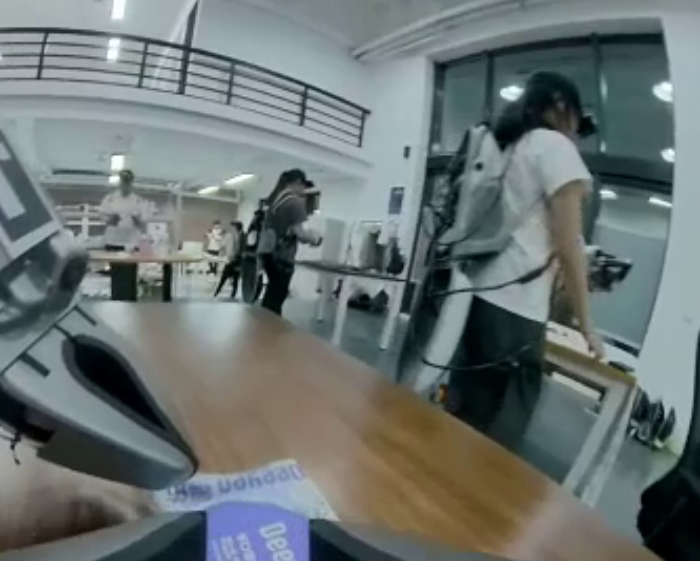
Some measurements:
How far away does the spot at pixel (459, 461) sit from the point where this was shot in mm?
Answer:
roughly 321 millimetres
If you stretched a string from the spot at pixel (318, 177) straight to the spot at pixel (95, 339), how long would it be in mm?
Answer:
roughly 6001 millimetres
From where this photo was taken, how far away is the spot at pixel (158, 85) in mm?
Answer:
roughly 3553 millimetres
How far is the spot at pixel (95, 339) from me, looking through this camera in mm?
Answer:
roughly 116 millimetres
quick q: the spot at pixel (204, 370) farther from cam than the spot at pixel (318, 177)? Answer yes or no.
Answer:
no
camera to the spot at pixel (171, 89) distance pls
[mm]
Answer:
roughly 3688 millimetres
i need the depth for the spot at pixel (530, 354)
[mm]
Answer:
roughly 889 millimetres
